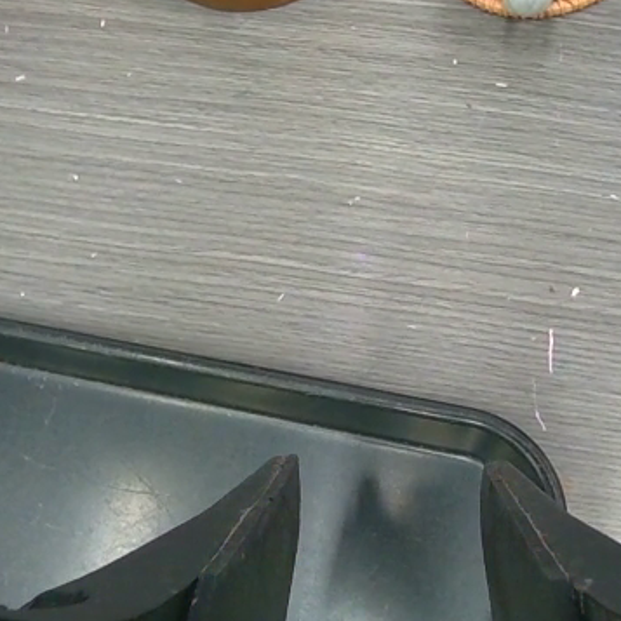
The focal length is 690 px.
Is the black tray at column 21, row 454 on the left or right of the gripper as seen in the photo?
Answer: left
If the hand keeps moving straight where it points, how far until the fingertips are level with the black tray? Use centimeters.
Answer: 6.8
